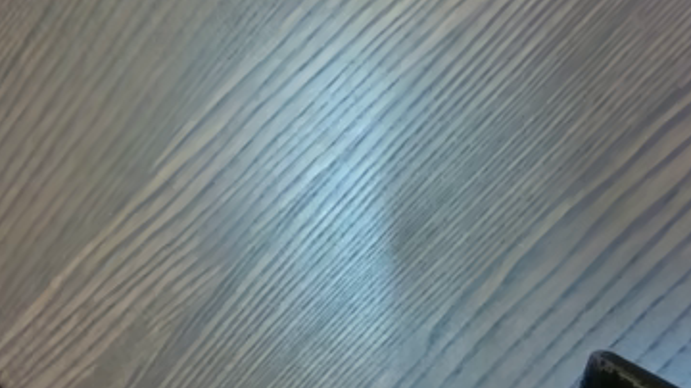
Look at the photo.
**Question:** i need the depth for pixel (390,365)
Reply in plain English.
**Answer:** Maybe 32.4 centimeters.

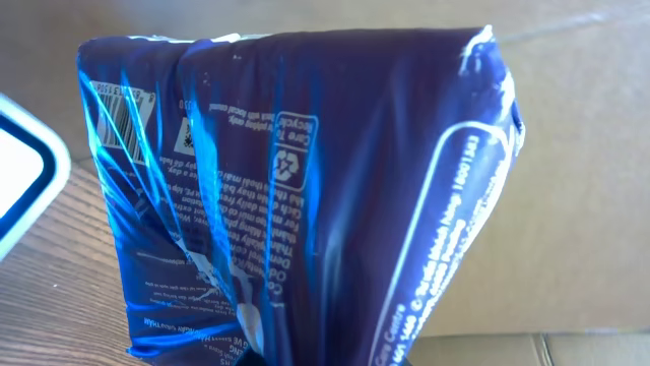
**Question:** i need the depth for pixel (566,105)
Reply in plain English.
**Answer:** Maybe 23.0 centimeters.

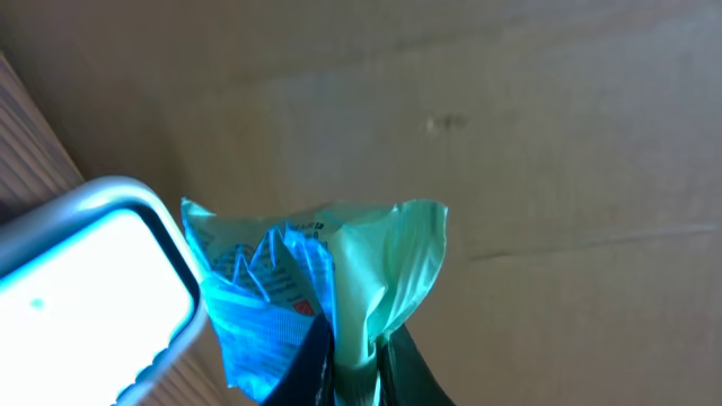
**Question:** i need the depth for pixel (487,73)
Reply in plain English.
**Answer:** Maybe 19.4 centimeters.

